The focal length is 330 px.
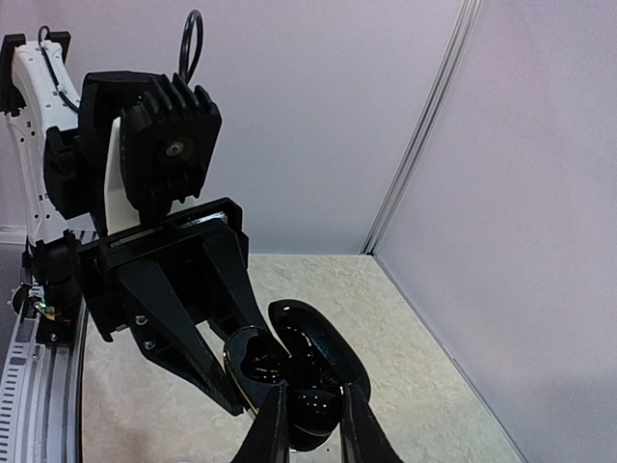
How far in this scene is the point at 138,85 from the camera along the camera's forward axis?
0.172 metres

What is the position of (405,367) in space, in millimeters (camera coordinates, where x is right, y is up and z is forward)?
(189, -273, 595)

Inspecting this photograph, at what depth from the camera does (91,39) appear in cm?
41.9

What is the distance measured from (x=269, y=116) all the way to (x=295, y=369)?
602 millimetres

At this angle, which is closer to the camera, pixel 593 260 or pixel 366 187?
pixel 593 260

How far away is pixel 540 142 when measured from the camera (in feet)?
1.672

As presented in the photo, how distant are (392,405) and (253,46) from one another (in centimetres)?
69.8

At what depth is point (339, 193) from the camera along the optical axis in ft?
2.697

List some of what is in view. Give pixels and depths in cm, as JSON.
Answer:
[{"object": "black earbud", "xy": [318, 410], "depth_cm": 8.3}]

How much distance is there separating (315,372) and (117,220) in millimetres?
122

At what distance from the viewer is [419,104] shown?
29.65 inches

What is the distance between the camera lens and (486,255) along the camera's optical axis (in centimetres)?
62.2

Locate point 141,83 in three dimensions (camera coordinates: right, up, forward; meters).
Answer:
(-0.105, 0.091, 0.172)

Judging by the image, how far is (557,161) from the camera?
0.479 m

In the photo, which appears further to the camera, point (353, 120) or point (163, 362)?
point (353, 120)

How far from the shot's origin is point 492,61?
59.4 centimetres

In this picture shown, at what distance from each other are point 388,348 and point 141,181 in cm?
61.8

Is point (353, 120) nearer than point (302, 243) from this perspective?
Yes
